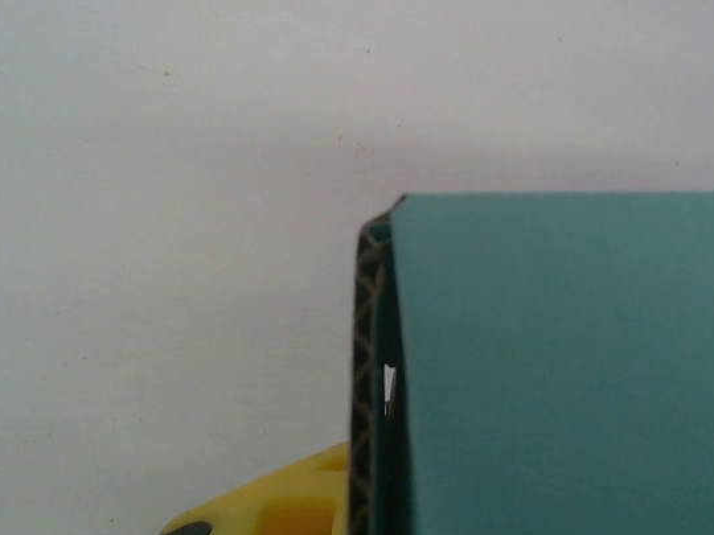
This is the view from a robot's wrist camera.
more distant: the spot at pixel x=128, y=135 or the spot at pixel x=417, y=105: The spot at pixel x=417, y=105.
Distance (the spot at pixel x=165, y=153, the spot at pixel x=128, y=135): 1.9 cm.
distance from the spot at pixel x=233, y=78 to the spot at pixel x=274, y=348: 14.4 cm.
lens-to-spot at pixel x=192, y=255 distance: 22.1 cm.
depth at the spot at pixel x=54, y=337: 19.4 cm.
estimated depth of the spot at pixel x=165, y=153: 23.9 cm.
